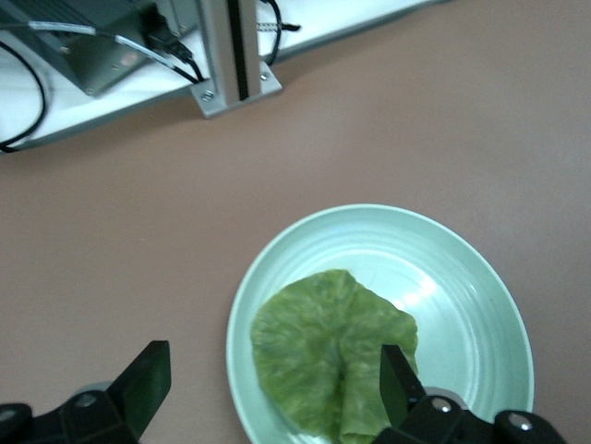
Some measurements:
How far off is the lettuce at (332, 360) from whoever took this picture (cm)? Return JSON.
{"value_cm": 23.7}
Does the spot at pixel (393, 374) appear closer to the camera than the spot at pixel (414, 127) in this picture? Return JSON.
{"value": true}
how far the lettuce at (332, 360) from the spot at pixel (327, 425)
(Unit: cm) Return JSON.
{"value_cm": 3.9}
